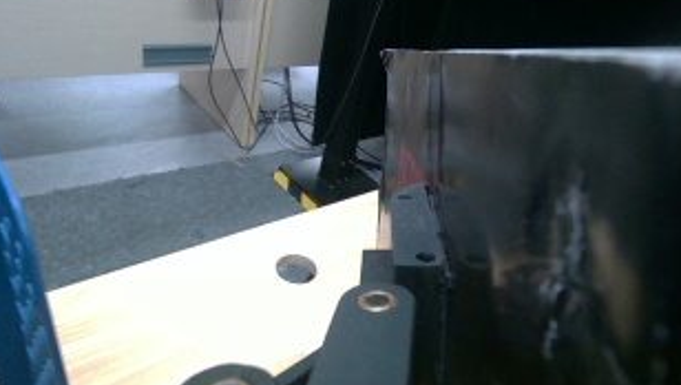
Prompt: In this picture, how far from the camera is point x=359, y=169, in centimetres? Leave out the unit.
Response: 183.7

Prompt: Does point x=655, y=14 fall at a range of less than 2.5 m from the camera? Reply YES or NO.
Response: YES

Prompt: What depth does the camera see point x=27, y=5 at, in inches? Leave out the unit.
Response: 48.8

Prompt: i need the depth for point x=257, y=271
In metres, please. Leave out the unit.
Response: 0.562

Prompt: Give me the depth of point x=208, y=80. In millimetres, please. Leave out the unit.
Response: 1697

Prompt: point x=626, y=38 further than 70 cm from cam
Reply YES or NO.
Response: YES

